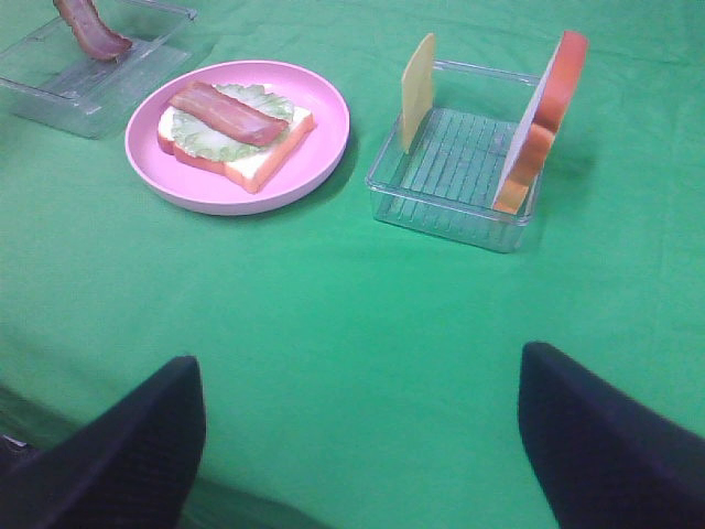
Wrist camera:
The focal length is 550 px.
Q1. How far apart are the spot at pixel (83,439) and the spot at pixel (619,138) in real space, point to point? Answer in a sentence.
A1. I get 57.0 centimeters.

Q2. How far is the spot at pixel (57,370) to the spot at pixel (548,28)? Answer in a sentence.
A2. They're about 64.4 centimeters apart.

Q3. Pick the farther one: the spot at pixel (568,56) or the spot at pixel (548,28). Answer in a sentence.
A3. The spot at pixel (548,28) is more distant.

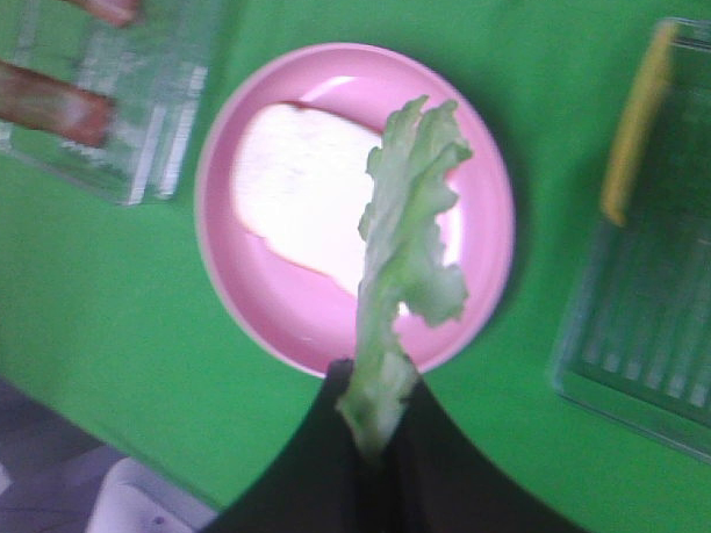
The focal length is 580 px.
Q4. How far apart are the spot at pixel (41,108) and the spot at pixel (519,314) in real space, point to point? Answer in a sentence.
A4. I get 36.2 centimeters.

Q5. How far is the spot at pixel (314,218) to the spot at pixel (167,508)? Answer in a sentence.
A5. They're about 50.6 centimeters apart.

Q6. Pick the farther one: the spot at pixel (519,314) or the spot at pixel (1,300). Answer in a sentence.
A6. The spot at pixel (1,300) is more distant.

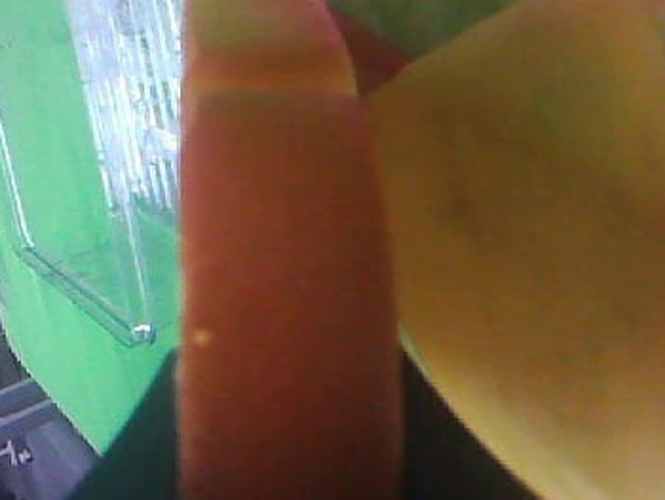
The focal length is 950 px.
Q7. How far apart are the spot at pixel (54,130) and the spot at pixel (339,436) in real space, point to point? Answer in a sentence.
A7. I get 37.9 centimeters.

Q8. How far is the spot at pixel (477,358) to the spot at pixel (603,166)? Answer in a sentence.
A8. They're about 3.4 centimeters apart.

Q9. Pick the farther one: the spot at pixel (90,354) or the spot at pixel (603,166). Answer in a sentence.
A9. The spot at pixel (90,354) is more distant.

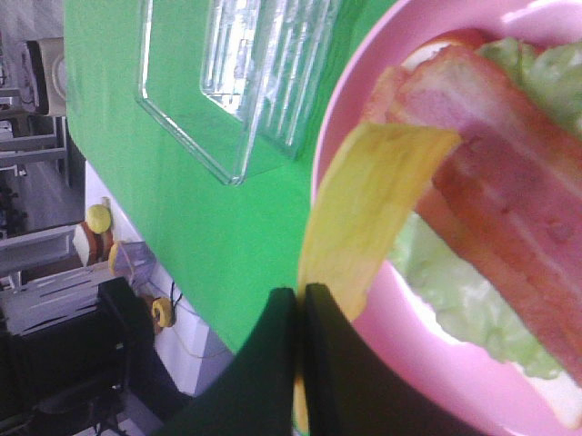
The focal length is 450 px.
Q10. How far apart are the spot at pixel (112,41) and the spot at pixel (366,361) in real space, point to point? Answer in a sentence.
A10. I get 51.1 centimeters.

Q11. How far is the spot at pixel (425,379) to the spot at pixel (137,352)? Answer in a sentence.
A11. They're about 36.1 centimeters apart.

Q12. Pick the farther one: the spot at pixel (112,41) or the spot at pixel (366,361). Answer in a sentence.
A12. The spot at pixel (112,41) is more distant.

